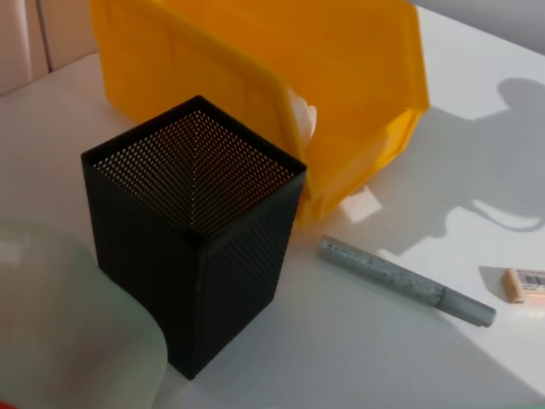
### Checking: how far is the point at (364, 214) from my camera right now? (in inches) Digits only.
14.7

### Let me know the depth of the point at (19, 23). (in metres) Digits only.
0.395

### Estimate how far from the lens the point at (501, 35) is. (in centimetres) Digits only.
63.0

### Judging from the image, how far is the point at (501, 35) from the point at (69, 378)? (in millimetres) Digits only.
608

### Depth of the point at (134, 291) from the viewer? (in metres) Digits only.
0.256

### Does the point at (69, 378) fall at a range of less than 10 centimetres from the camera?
No.

